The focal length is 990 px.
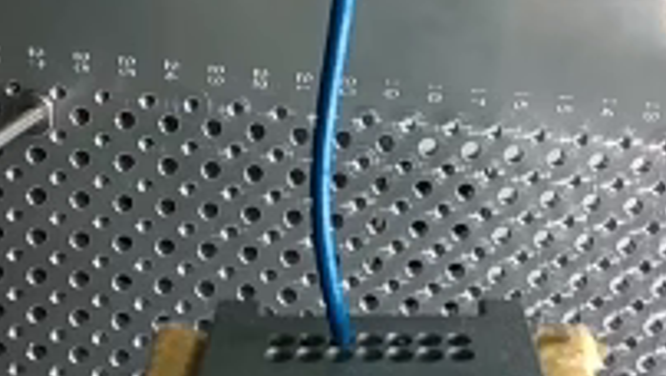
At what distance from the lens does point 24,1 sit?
443 millimetres

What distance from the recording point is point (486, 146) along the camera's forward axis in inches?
18.02

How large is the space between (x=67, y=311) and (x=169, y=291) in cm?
5.1

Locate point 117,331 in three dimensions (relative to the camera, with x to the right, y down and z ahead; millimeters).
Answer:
(-105, 70, 486)

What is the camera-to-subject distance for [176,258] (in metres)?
0.475

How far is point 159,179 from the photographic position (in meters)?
0.464

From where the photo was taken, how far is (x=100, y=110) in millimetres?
456

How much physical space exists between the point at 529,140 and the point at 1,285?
260 mm

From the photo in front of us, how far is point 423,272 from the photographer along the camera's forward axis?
0.476m

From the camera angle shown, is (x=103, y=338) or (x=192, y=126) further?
(x=103, y=338)

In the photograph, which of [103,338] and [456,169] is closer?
[456,169]

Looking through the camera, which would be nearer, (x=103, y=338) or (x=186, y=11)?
(x=186, y=11)

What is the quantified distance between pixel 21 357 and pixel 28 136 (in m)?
0.112

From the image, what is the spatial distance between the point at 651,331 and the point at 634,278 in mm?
31

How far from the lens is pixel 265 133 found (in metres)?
0.458

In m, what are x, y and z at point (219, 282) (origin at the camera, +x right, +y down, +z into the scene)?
(-0.055, 0.045, 0.478)

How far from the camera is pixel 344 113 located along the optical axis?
45.5 centimetres

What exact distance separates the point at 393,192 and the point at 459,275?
5.4cm

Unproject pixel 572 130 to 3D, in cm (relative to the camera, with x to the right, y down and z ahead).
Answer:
(11.0, -2.7, 45.6)

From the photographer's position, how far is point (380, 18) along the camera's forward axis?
44.2 cm

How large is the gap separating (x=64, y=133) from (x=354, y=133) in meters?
0.134
